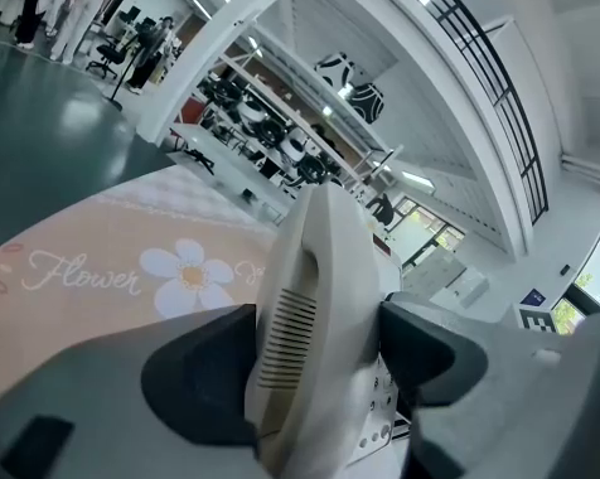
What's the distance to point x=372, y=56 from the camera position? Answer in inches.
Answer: ~69.5 inches
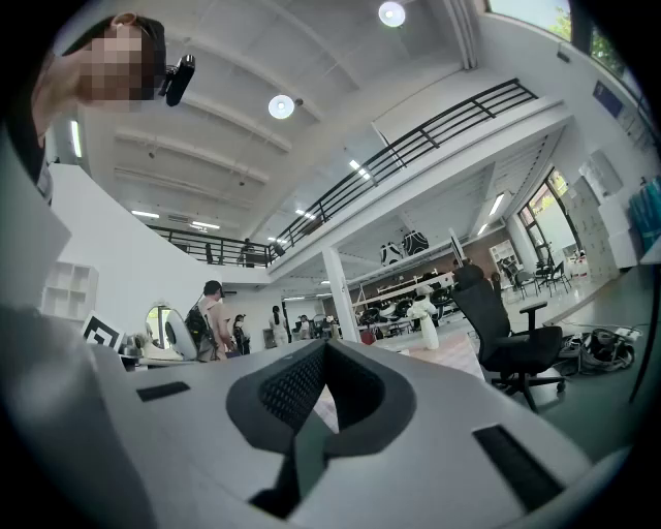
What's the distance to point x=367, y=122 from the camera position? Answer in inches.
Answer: ~119.4 inches
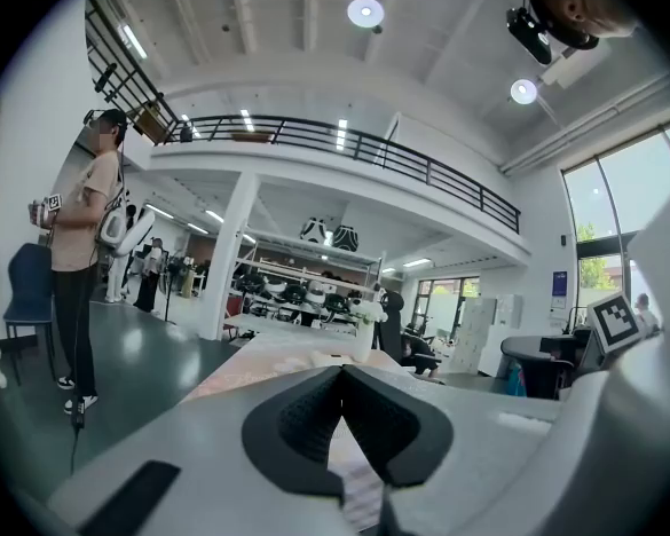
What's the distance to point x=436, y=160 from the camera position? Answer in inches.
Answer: ~104.4 inches
